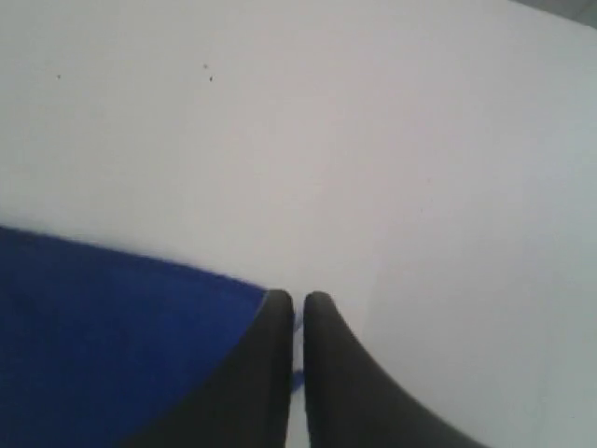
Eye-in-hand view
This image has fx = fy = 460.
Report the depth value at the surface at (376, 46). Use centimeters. 22.1 centimeters
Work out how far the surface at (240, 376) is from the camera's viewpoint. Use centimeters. 7.7 centimeters
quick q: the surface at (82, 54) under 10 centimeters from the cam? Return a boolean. False
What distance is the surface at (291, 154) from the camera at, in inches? 8.0 inches
